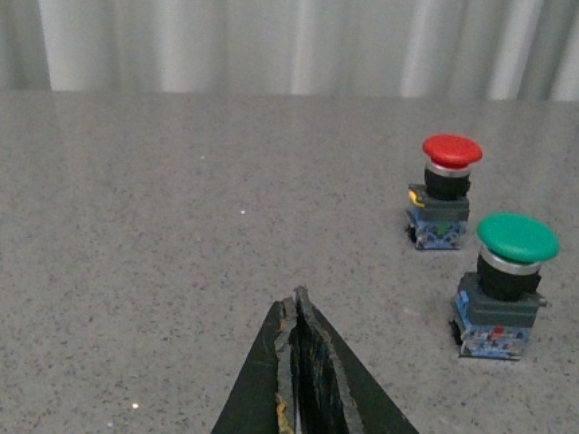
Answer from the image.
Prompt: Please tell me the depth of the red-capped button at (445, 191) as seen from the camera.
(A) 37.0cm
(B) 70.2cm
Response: A

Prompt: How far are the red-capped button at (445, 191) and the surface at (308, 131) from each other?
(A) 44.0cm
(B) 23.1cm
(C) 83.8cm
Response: B

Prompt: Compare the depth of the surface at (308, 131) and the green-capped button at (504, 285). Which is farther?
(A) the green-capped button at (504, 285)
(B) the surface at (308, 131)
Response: B

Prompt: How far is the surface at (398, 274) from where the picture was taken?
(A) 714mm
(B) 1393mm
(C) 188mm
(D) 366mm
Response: D

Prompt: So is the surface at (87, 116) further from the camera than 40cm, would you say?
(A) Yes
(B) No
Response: A

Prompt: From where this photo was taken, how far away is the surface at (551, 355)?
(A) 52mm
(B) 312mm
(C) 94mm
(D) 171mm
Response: B

